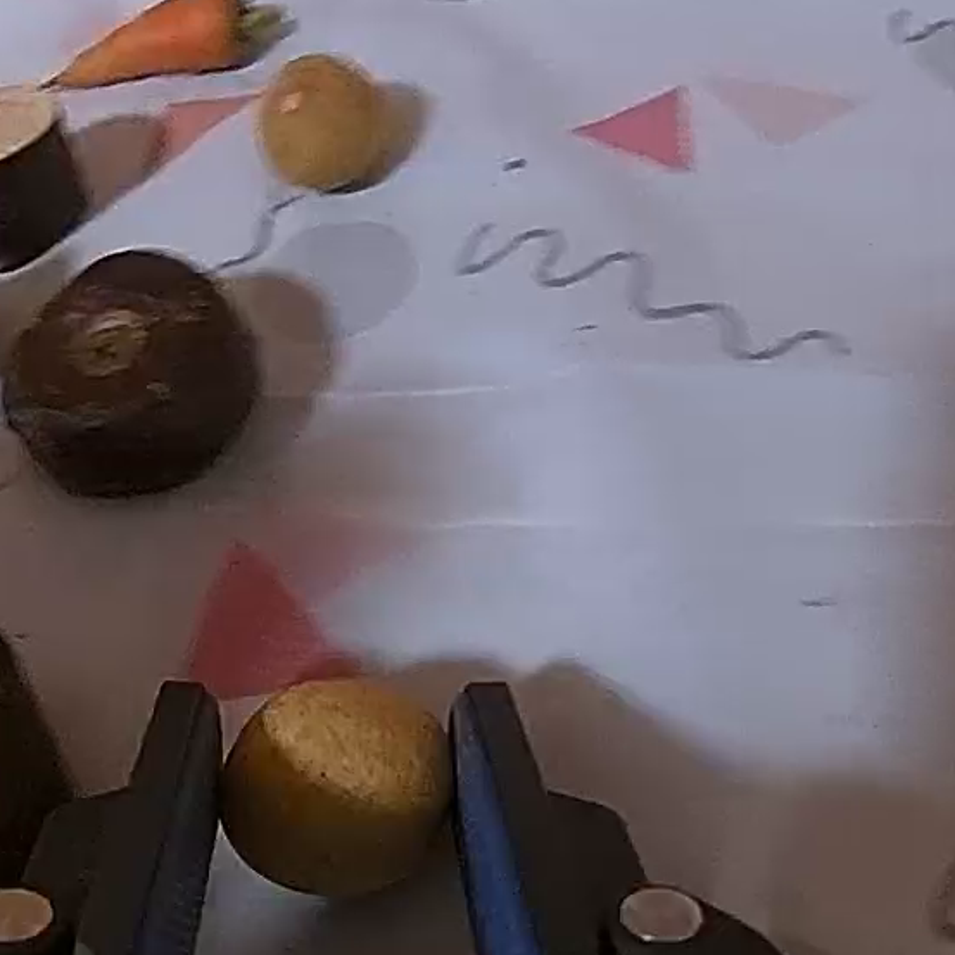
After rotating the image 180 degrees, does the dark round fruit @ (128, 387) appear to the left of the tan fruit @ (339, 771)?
no
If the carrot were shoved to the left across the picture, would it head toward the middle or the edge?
the edge
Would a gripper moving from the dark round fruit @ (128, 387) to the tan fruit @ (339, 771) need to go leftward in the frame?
no
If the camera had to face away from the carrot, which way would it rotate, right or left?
right
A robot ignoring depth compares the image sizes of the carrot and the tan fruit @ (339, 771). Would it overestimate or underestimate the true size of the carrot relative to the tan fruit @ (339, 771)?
underestimate
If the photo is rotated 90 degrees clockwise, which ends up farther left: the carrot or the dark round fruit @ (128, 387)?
the dark round fruit
